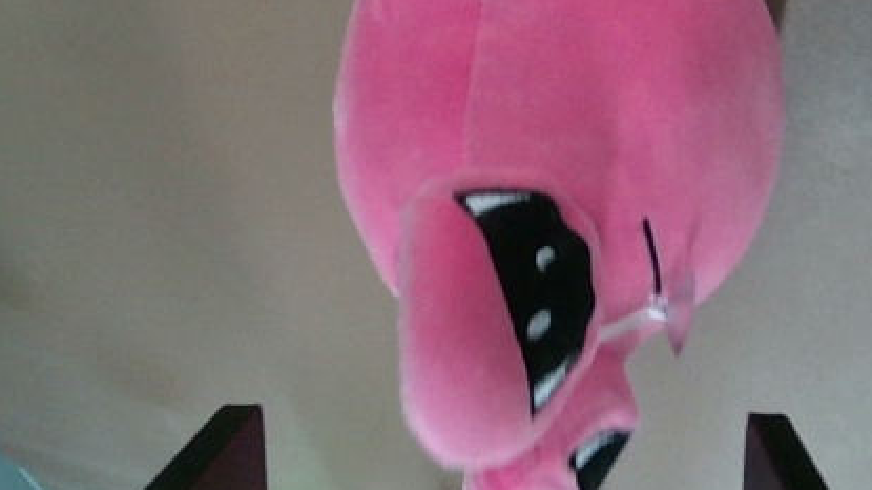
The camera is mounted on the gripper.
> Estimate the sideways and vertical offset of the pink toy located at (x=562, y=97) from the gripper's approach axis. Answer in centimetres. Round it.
1 right / 7 up
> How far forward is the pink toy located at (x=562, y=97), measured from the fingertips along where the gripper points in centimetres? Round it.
4
